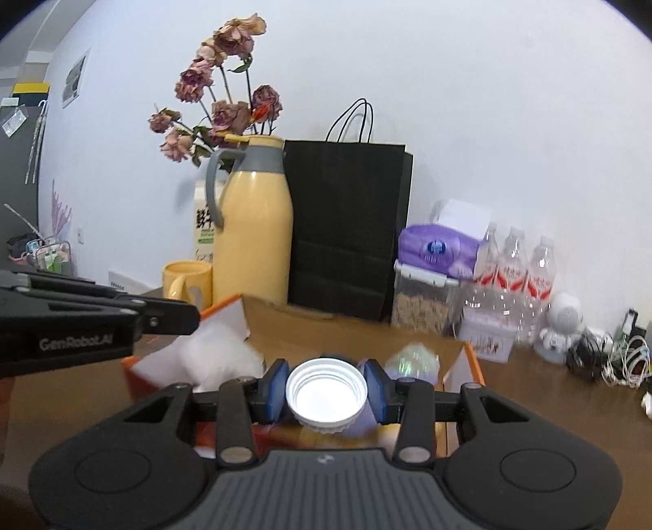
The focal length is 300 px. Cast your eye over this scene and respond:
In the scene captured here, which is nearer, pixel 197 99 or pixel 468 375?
pixel 468 375

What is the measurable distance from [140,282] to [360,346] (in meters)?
1.007

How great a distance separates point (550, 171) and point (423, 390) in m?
0.608

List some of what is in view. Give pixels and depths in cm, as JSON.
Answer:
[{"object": "small white figurine", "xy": [562, 322], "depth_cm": 45.1}, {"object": "white ribbed screw cap", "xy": [326, 394], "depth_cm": 12.9}]

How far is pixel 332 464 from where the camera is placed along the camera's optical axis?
0.176 ft

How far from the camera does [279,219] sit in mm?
475

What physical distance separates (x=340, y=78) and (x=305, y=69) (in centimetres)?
9.7

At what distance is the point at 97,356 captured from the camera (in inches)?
2.98

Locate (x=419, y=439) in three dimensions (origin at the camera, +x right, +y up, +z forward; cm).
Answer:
(2.1, -3.4, 6.2)

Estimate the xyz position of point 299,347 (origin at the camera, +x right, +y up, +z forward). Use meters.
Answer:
(-0.039, -0.076, 0.431)

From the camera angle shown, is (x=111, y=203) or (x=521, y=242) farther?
(x=111, y=203)

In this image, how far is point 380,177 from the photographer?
1.588 feet

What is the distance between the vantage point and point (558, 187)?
0.443 metres

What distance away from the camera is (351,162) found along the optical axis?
19.89 inches

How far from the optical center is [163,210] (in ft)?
2.883

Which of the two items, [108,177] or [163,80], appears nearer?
[163,80]

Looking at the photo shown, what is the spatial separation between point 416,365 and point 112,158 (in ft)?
4.488

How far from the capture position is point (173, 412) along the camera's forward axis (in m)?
0.069
